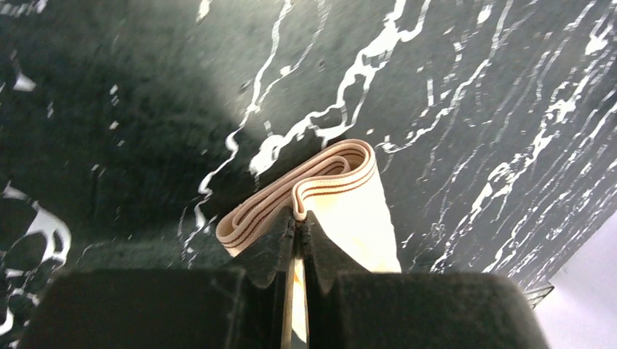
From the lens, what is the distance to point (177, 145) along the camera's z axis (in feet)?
0.396

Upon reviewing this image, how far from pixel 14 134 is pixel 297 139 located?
0.327 feet

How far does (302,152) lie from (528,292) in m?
0.698

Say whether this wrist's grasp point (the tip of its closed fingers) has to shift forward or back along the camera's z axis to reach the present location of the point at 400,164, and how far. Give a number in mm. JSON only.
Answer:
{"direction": "forward", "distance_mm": 44}

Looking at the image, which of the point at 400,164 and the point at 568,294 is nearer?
the point at 400,164

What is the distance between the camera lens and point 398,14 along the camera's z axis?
0.135 meters

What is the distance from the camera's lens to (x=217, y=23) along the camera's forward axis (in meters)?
0.104

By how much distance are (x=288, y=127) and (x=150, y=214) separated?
6.9 cm

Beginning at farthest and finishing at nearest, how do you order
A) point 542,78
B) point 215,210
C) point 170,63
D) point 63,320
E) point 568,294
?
point 568,294, point 542,78, point 215,210, point 170,63, point 63,320

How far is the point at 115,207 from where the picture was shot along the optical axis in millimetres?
123

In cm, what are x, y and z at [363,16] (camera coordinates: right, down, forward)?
(2.5, -6.6, 12.8)

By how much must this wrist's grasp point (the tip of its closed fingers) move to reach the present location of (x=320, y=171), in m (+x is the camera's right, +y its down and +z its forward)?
(0.011, -0.020, 0.005)

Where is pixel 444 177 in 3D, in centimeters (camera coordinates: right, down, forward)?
(10.2, 0.0, 22.7)

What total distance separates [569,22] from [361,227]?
0.187 meters

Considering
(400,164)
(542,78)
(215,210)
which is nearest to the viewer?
(215,210)

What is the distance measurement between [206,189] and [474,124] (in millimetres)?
176

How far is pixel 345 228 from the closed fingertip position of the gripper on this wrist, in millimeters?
28

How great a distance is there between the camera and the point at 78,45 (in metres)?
0.090

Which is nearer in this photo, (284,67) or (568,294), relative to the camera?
(284,67)

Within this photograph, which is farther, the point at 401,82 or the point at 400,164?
the point at 400,164

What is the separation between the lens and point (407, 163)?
19.6 cm

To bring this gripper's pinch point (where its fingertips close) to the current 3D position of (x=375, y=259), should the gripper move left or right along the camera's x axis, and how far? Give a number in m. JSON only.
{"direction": "right", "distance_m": 0.045}

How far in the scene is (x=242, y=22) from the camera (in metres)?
0.108

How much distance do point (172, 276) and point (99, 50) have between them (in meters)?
0.090

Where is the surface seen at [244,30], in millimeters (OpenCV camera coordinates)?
(-21, -51, 110)

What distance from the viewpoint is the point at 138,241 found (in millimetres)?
136

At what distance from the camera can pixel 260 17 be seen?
0.359 feet
